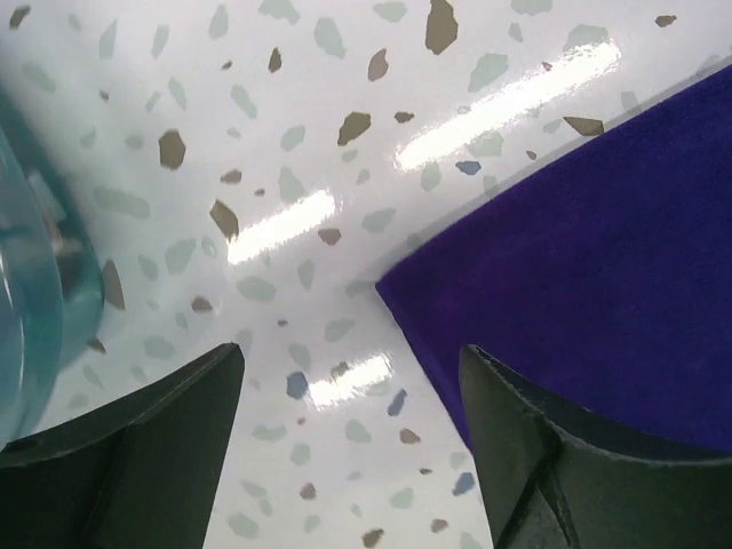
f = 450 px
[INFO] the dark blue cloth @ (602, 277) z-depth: 205 mm
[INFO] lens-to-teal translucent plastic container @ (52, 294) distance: 164 mm
